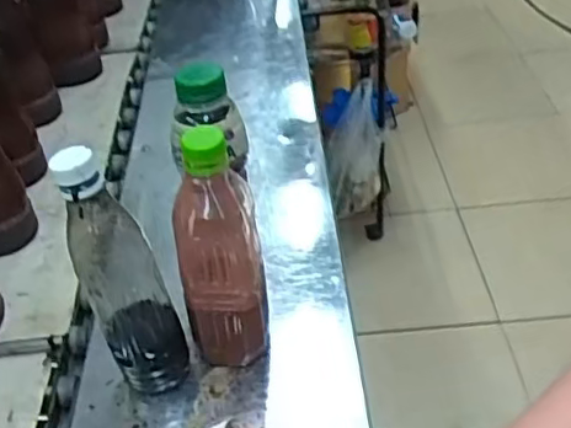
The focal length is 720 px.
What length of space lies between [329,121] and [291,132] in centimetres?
95.1

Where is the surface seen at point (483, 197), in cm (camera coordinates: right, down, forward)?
(49.3, -4.2, 182.7)

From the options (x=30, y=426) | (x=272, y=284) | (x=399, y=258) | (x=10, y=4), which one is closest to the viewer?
(x=30, y=426)

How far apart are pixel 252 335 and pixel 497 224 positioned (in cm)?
132.7

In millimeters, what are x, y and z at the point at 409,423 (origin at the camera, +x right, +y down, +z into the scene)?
(260, 443, 1533)

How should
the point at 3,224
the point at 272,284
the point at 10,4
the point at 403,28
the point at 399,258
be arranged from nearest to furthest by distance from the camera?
the point at 272,284 → the point at 3,224 → the point at 10,4 → the point at 403,28 → the point at 399,258

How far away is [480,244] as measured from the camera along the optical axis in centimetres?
174.9

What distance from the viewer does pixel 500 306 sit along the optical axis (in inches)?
61.98

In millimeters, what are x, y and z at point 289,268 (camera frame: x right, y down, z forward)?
(4, 51, 666)

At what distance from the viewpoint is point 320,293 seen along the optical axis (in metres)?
0.659

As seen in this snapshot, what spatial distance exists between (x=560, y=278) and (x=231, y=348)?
122.0 centimetres

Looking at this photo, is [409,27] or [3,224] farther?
[409,27]

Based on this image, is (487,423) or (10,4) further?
(487,423)

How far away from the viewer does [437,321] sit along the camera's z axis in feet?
5.168

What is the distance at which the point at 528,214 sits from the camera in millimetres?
1759

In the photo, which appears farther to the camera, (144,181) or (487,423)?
(487,423)

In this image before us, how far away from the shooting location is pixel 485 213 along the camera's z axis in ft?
5.916

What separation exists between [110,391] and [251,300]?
0.142m

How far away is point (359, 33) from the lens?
4.850ft

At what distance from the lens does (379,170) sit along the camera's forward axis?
161.0cm

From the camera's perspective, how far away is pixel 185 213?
1.641 feet

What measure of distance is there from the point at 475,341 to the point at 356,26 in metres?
0.706

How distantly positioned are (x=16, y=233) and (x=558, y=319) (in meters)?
1.177
